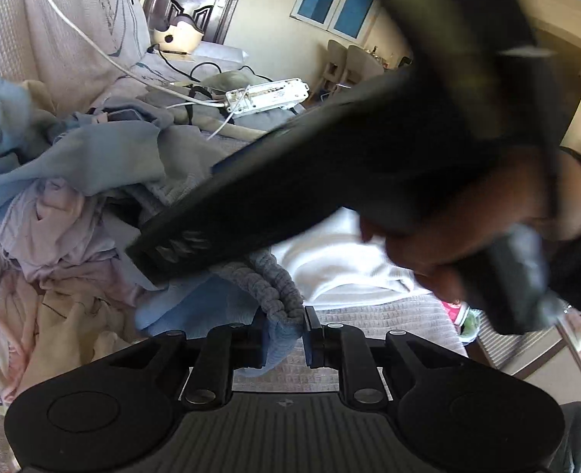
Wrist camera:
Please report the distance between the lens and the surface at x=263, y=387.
21.9 centimetres
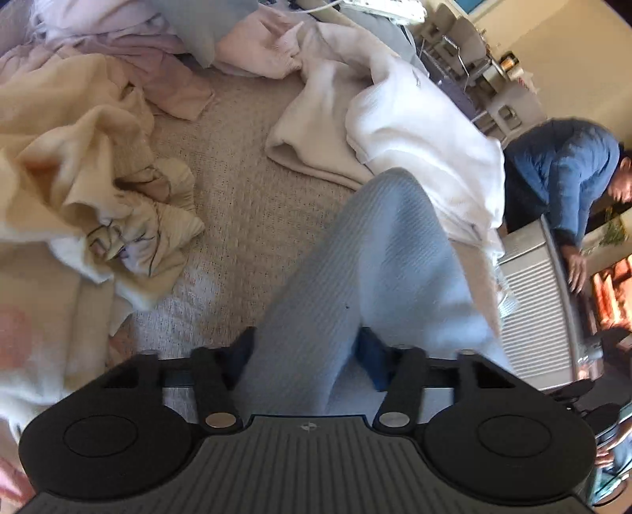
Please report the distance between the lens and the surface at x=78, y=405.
5.2 centimetres
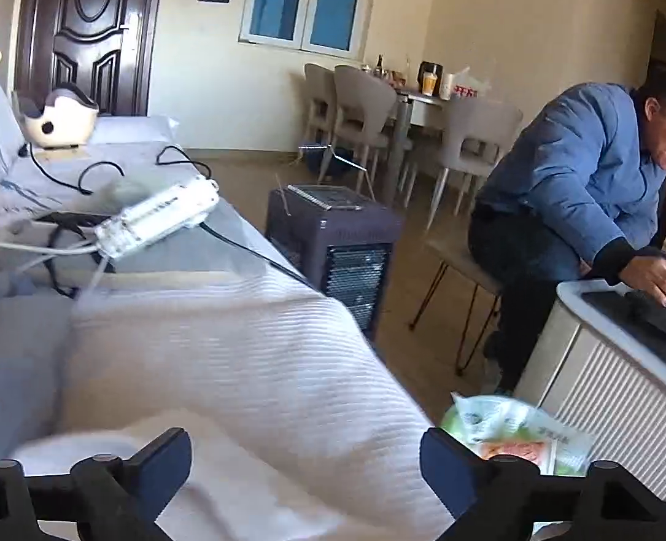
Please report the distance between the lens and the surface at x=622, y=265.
75.3 centimetres
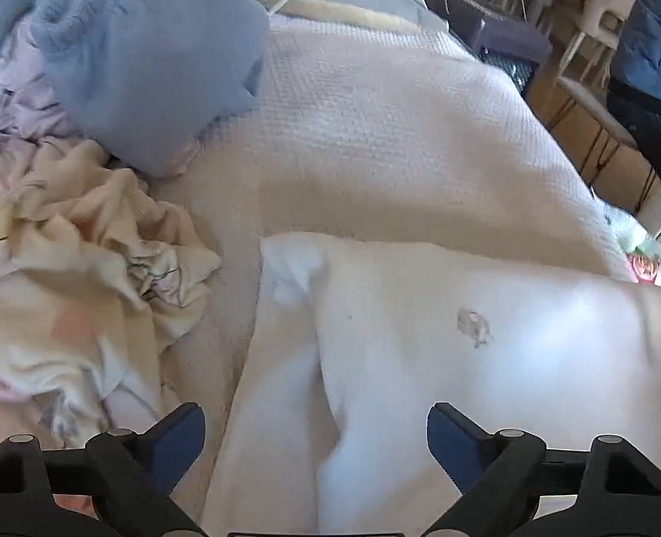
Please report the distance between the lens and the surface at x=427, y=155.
36.2 centimetres
